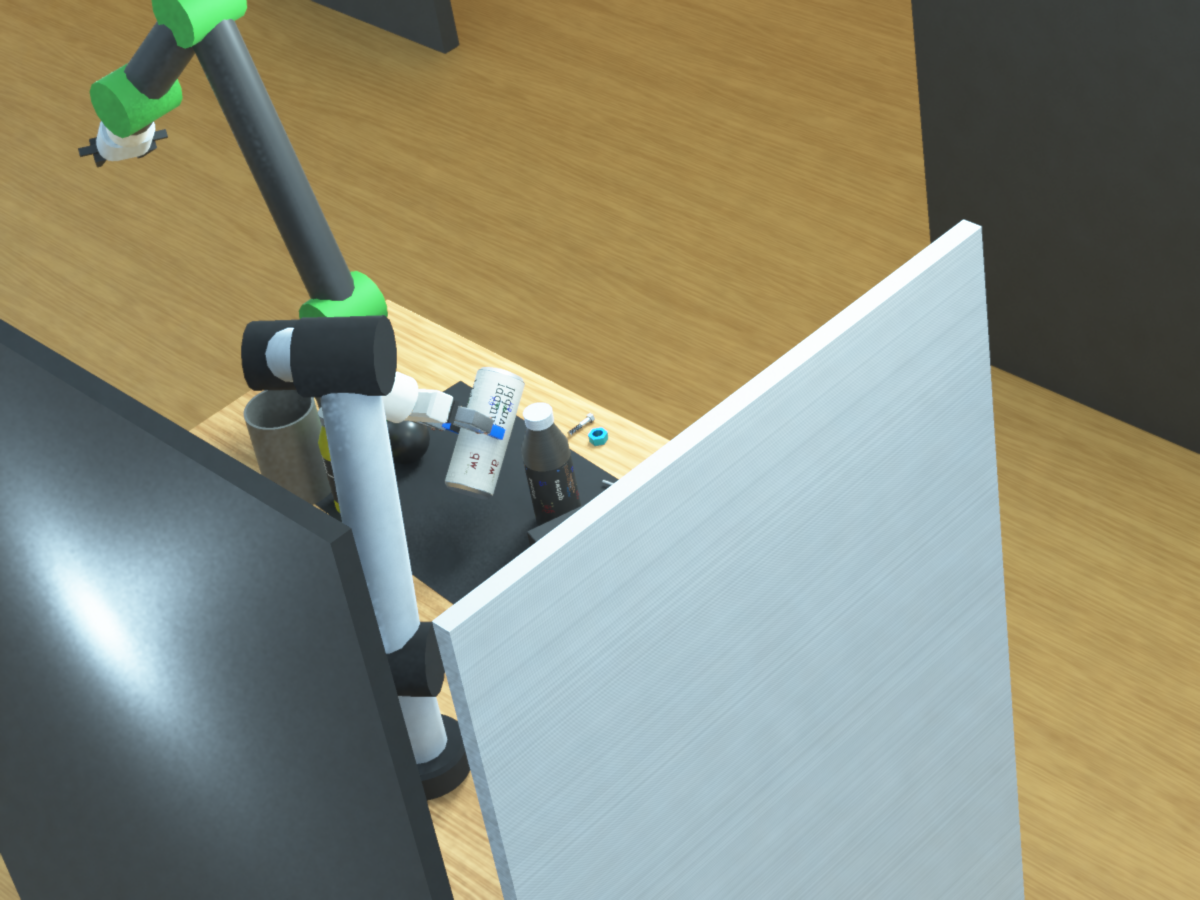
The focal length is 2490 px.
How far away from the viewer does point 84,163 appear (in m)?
5.163

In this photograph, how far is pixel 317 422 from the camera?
273.2 cm

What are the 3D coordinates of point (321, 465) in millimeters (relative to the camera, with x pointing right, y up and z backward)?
(-308, -17, -2752)

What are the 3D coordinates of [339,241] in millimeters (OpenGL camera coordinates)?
(-500, 400, -4784)

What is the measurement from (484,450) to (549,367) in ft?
5.708

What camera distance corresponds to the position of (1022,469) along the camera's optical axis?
3.961 metres

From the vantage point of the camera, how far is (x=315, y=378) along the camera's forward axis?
216.6 centimetres

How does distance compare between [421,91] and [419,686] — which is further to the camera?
[421,91]

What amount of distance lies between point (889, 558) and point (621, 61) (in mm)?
3006

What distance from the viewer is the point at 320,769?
6.646 feet

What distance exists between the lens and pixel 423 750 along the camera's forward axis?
2.366 m

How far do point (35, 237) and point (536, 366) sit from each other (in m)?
1.204

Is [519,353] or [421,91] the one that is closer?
[519,353]

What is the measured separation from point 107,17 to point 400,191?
116.3cm

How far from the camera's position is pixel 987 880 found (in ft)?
8.801

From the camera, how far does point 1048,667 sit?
3.609 metres

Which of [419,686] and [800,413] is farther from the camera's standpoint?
[419,686]

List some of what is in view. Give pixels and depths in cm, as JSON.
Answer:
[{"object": "bottle", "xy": [548, 465], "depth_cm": 260.5}, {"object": "can", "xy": [483, 449], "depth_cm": 263.0}]
